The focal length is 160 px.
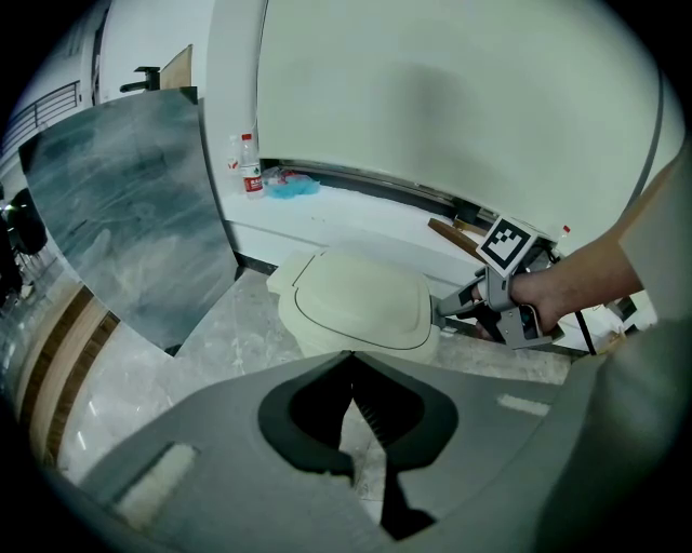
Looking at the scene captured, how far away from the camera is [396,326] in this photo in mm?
233

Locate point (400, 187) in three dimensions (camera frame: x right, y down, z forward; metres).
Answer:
(0.213, -0.347, 0.592)

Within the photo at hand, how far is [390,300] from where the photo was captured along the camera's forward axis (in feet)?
0.864

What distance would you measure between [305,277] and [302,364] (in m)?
0.204

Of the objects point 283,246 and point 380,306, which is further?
point 283,246

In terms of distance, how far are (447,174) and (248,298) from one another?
921 mm

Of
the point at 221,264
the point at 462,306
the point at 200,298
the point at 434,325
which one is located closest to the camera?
the point at 462,306

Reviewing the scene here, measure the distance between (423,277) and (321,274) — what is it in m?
0.206

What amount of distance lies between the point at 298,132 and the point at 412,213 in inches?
20.55

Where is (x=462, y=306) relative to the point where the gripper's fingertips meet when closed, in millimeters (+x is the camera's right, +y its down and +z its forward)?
(157, -7, 95)

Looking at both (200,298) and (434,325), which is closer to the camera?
(434,325)

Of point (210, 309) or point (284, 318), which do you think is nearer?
point (284, 318)

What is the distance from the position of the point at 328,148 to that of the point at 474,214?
589mm

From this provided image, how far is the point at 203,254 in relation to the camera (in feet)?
1.660

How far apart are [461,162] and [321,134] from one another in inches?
18.74

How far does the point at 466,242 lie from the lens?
43.8 centimetres

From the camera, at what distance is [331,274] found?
0.287 metres

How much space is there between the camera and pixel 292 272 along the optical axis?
0.283 m

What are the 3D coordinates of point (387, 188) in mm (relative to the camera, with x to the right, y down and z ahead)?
(165, -350, 612)

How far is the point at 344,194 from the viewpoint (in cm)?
61.6

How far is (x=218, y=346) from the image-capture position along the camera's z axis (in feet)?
1.636

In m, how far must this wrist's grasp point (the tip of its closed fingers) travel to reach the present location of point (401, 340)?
0.138

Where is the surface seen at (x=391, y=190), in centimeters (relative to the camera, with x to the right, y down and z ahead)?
(18.3, -34.2, 61.4)

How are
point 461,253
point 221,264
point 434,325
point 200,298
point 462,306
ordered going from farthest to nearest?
point 221,264 > point 200,298 > point 461,253 > point 434,325 > point 462,306

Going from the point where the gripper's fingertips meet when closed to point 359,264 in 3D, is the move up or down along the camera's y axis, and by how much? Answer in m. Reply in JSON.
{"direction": "up", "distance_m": 0.073}

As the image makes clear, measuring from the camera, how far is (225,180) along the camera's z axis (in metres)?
0.483

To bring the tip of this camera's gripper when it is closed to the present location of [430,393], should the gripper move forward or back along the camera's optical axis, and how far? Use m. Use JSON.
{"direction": "back", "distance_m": 0.056}
